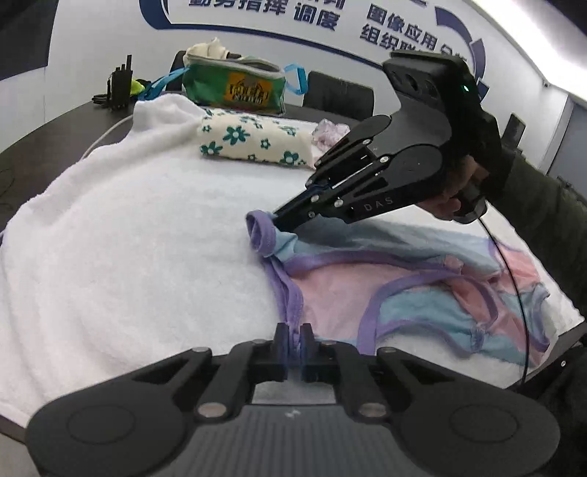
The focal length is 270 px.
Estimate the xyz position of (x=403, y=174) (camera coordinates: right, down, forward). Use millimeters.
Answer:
(76, -63, 171)

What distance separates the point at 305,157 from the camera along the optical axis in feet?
1.241

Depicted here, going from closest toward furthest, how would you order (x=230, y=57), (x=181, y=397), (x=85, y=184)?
(x=181, y=397)
(x=85, y=184)
(x=230, y=57)

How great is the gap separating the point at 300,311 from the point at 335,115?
1.030m

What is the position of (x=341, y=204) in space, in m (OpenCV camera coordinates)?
(0.035, -0.046, 0.198)

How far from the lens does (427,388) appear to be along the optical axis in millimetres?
63

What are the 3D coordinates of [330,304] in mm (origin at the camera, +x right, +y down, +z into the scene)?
(27, 29, 202)

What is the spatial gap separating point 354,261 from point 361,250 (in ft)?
0.048

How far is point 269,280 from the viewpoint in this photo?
0.208m

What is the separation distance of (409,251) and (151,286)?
24.7 centimetres

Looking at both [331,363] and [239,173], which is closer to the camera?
[331,363]

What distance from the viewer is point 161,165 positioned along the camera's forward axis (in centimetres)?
30.9

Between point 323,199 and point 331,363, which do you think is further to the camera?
point 323,199

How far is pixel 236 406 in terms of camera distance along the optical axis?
2.46 inches

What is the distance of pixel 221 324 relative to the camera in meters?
0.167

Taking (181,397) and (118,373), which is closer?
(181,397)

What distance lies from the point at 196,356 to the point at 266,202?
0.753ft

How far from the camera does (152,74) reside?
178.6 cm

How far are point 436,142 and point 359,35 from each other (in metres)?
2.781

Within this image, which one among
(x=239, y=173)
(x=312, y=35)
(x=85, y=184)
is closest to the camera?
(x=85, y=184)

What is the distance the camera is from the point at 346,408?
60 mm

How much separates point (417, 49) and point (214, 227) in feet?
10.329

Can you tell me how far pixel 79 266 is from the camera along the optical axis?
6.42 inches
